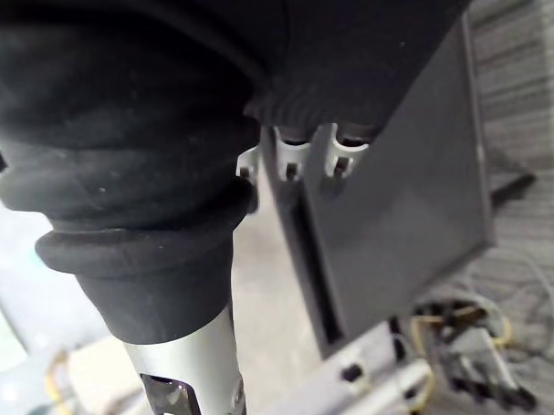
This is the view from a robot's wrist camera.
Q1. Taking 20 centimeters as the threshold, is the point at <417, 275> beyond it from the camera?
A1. Yes

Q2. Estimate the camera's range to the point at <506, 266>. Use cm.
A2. Close to 68.0 centimeters.

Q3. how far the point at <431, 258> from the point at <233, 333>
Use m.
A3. Estimated: 0.380 meters.

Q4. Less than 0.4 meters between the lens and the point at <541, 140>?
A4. No

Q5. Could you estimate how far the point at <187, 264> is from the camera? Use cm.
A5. Close to 6.0 centimeters.

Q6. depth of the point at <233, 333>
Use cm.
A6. 8.3 centimeters from the camera.

